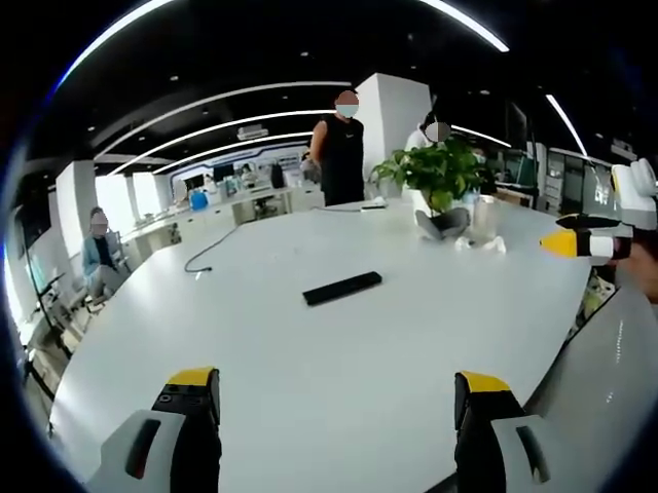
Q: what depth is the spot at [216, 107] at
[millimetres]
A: 2741 millimetres.
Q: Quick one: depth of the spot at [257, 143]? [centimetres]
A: 431.5 centimetres.
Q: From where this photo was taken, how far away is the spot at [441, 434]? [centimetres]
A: 14.4 centimetres.
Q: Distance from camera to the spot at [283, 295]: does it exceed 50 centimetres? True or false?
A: False.
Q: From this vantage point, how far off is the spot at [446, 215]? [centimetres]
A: 62.3 centimetres.
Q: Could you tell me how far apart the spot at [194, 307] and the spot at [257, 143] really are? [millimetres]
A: 5214 millimetres.
